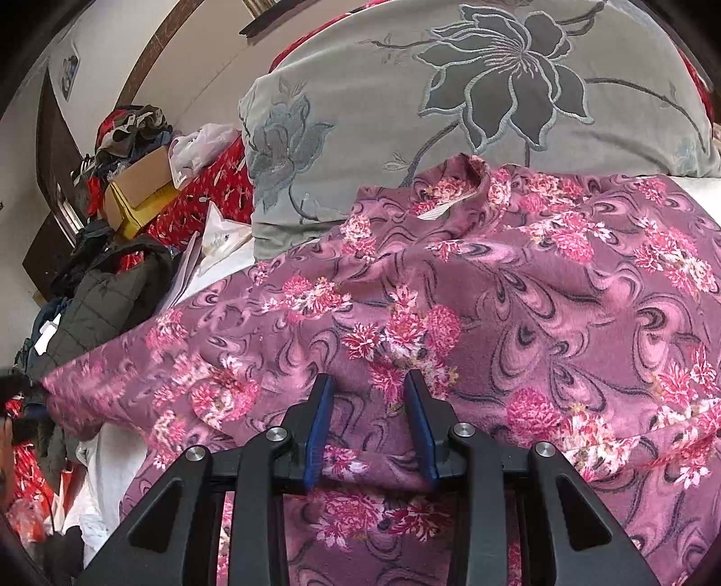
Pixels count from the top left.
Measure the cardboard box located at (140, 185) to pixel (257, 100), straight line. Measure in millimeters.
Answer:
639 millimeters
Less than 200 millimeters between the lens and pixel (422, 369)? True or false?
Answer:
True
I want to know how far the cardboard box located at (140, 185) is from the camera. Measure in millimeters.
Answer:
581 millimeters
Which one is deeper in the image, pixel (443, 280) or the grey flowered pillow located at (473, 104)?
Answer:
The grey flowered pillow located at (473, 104)
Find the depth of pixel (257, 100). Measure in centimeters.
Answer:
26.8 centimeters
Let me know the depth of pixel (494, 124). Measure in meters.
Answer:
0.171 meters
